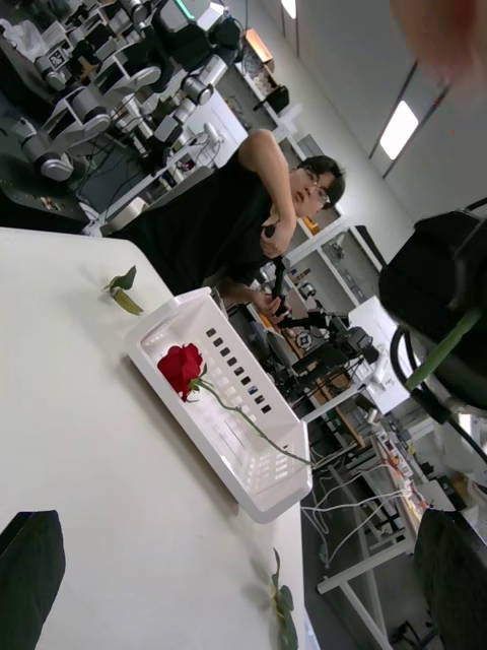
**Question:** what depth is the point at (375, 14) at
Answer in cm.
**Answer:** 354.0 cm

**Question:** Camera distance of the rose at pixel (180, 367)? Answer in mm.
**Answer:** 597 mm

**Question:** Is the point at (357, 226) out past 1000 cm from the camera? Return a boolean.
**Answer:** False

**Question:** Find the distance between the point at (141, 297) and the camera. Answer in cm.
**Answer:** 80.7 cm

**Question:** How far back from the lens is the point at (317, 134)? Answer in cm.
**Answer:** 555.3 cm

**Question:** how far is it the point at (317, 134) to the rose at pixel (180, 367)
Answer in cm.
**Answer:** 577.9 cm

